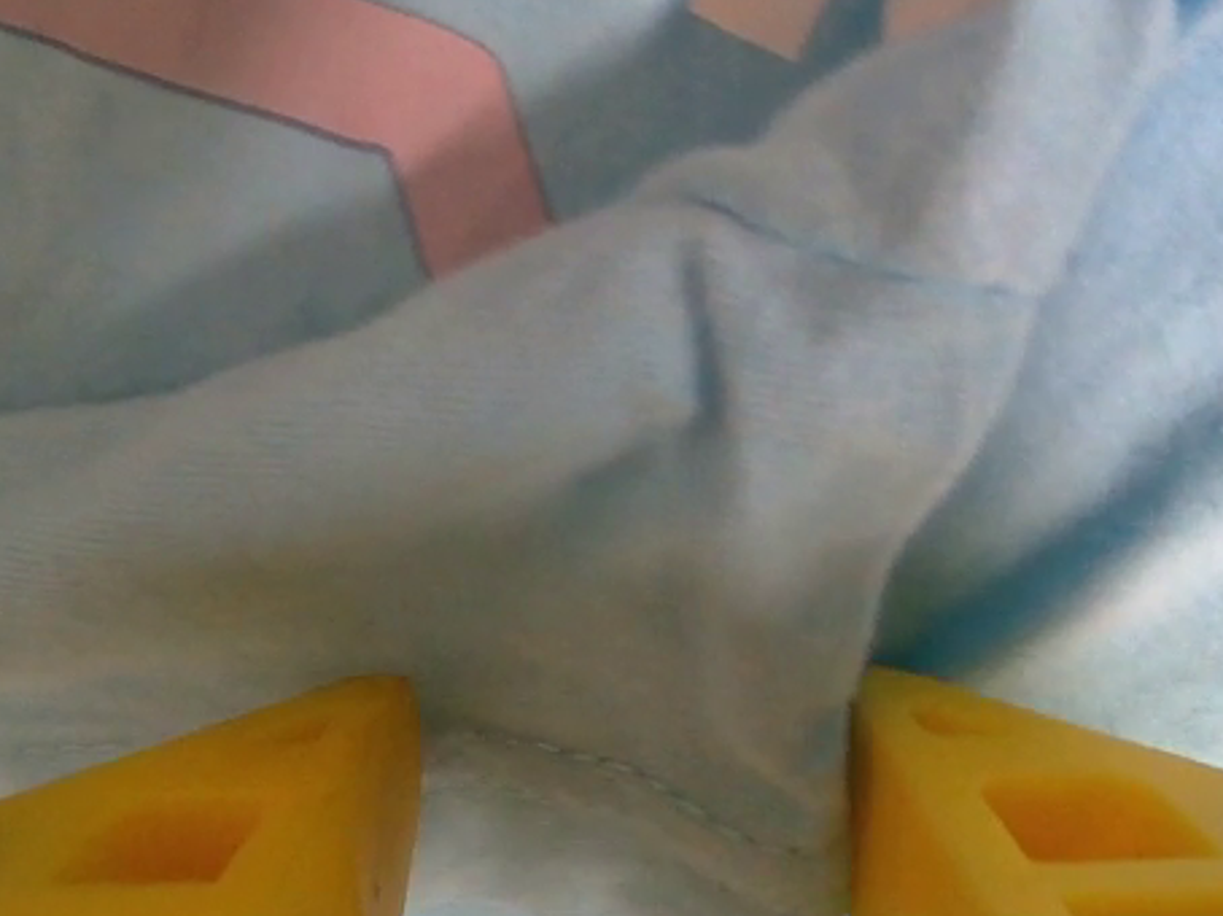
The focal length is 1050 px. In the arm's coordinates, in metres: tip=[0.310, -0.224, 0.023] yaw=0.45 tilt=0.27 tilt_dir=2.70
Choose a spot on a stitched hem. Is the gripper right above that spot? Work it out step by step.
Stitched hem: at (634, 793)
Spot straight below the gripper: (622, 717)
Gap right in the picture ≈ 0.001 m
Gap up in the picture ≈ -0.008 m
Picture right, in the arm's axes = (cos(yaw), sin(yaw)) = (cos(0.45), sin(0.45)) = (0.900, 0.435)
Picture up, in the arm's axes = (-sin(yaw), cos(yaw)) = (-0.435, 0.900)
Move = gap right * picture right + gap up * picture up = 0.001 * (0.900, 0.435) + (-0.008) * (-0.435, 0.900) = (0.004, -0.007) m
New position = tip + move = (0.310, -0.224) + (0.004, -0.007) = (0.314, -0.231) m
Length of the move = sqrt(0.004^2 + (-0.007)^2) = 0.008 m
Lined up (within 0.02 m)? 0.008 < 0.02, so yes
